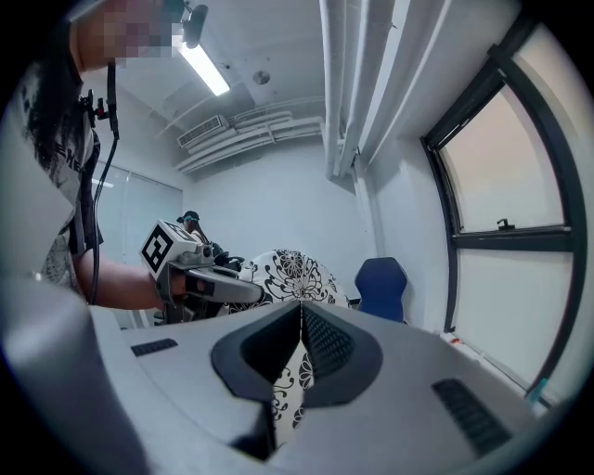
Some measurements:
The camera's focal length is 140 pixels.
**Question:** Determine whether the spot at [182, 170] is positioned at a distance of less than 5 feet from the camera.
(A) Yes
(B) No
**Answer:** B

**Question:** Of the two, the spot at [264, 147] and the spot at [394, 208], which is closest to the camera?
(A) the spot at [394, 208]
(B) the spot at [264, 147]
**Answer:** A

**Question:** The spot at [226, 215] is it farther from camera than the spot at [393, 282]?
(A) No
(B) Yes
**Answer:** B

